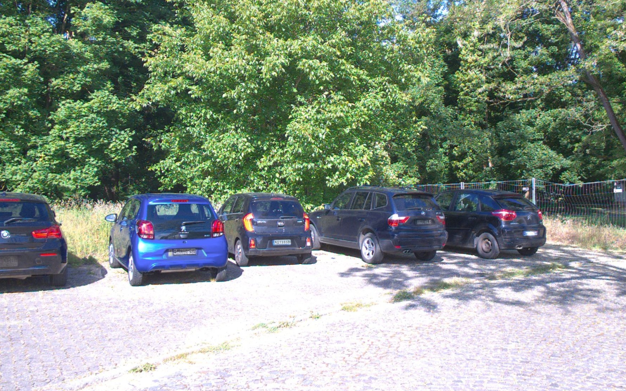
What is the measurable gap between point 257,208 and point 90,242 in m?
4.31

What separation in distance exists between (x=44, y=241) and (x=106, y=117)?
43.2 ft

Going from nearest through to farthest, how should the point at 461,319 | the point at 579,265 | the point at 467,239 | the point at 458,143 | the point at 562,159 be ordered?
the point at 461,319, the point at 579,265, the point at 467,239, the point at 562,159, the point at 458,143

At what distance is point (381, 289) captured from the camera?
958 cm

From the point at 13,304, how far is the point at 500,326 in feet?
21.0

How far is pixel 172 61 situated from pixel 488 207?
39.9ft

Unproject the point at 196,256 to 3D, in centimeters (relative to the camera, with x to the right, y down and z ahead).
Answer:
(-192, 95, 947)

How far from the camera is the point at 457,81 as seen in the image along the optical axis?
43281mm

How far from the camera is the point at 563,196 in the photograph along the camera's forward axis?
44.5m

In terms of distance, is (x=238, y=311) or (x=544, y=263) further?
(x=544, y=263)

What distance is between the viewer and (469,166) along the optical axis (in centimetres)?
3933

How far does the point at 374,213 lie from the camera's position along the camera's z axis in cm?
1292

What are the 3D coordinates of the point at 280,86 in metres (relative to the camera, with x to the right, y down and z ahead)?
(-1.37, -4.40, 24.35)

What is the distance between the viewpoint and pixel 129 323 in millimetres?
6931

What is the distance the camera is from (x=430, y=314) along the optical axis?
298 inches

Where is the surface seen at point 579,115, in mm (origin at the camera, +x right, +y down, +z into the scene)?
(16817, -4779, 35653)

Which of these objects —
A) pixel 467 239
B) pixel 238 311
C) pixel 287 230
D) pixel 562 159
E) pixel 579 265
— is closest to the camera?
pixel 238 311

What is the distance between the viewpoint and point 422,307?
26.3 ft

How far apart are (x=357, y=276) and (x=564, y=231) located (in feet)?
36.1

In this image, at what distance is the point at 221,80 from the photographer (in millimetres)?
18827

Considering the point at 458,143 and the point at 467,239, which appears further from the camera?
the point at 458,143

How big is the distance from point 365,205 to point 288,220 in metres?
2.34

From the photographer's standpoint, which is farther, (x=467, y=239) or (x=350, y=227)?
(x=467, y=239)
